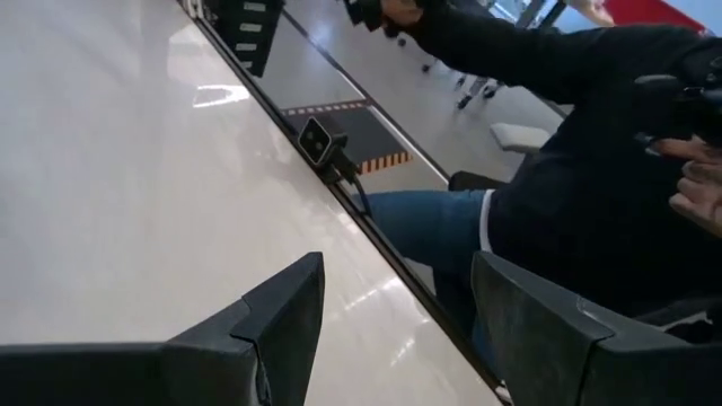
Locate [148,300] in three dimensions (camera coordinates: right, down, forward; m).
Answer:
(-0.159, 0.070, 0.267)

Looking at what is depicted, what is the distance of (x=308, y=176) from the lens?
43.5cm

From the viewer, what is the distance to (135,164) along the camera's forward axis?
338mm

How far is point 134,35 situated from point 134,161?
225mm

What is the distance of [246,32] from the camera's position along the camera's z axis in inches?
29.61

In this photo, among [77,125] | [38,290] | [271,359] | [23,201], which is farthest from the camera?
[77,125]

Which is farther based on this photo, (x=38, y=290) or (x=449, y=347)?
(x=449, y=347)

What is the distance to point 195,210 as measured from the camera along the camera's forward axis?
0.335 meters

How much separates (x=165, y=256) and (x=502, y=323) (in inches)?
11.22

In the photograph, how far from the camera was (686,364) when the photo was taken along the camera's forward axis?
0.139 feet

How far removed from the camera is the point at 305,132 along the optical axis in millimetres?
429

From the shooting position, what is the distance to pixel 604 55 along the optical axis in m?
0.472

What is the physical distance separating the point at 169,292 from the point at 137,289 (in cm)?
2.2

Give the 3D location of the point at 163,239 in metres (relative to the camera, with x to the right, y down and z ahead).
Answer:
(-0.168, 0.028, 0.303)

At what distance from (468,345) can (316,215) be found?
210 millimetres

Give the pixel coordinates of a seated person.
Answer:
(587, 179)

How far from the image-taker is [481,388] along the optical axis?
0.351 metres

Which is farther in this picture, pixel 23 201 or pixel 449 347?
pixel 449 347
